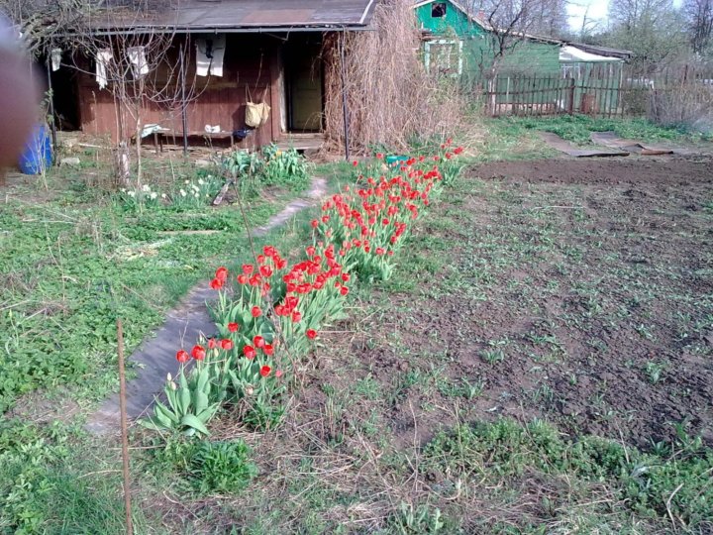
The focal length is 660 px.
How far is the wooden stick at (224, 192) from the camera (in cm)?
865.6
